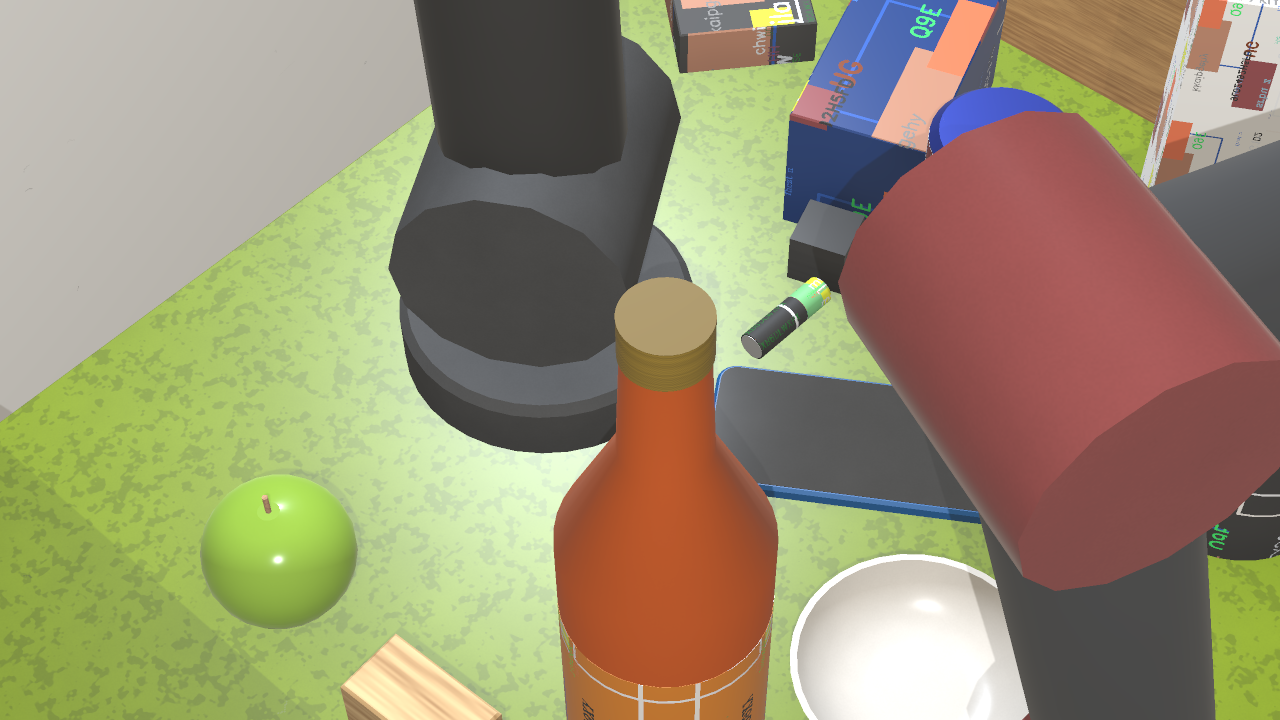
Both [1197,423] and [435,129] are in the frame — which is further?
[435,129]

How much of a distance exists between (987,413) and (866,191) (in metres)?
0.628

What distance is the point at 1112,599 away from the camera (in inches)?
16.99

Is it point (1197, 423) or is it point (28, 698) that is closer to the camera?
point (1197, 423)

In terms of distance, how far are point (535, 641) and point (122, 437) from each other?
8.84 inches

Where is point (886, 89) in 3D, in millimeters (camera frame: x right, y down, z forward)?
(118, -130, 977)

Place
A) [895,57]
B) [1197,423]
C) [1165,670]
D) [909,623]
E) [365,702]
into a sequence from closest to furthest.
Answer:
[1197,423] → [1165,670] → [365,702] → [909,623] → [895,57]

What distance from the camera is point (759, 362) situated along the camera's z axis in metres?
0.969

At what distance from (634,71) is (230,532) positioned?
26.2cm

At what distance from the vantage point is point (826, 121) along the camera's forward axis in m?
0.964

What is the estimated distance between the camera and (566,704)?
759mm

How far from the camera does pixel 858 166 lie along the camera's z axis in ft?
3.199

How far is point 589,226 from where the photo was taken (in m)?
0.829

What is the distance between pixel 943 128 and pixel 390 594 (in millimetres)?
317

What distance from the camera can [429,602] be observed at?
88.7 cm

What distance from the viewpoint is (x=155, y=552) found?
2.968ft

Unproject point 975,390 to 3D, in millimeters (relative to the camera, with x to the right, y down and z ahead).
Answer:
(61, 6, 369)
